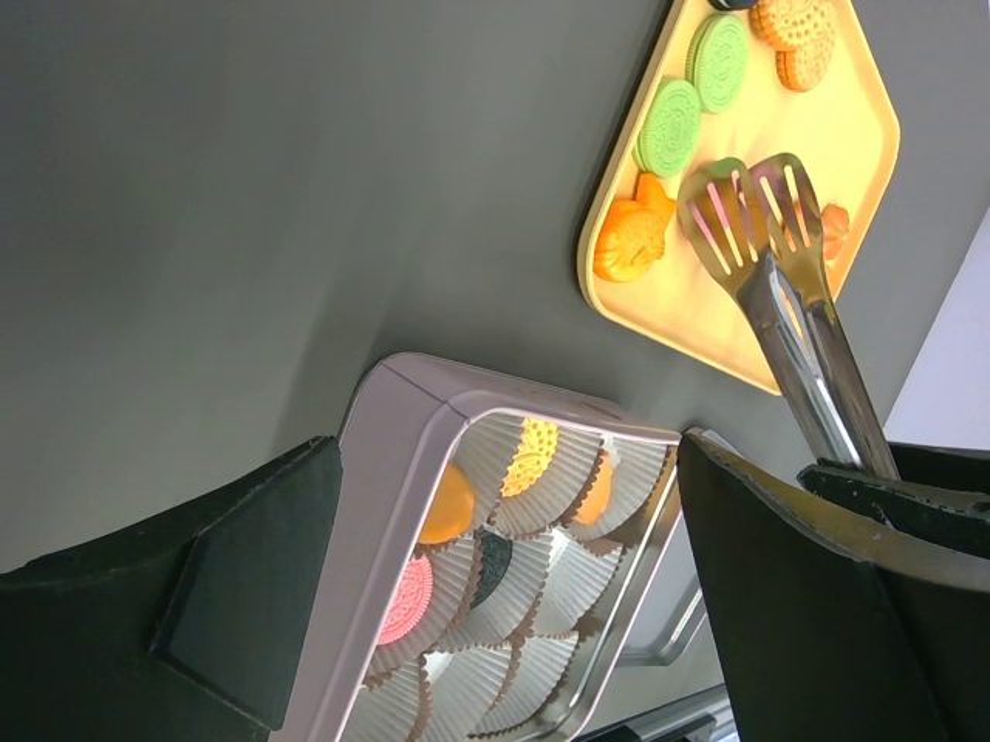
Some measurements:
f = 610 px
Suppose a camera move to centre the orange cookie at pixel (789, 23) is too large. Which side of centre will the orange cookie at pixel (789, 23) end up on, right or left? left
In normalised coordinates running from -1 at the right edge to +1 at the left edge, is the orange cookie at pixel (789, 23)'s horizontal coordinate positive or negative? negative
If one arm comes in from the left edge of the photo and another from the right, which arm is nearer to the yellow tray at pixel (840, 127), right or left? right
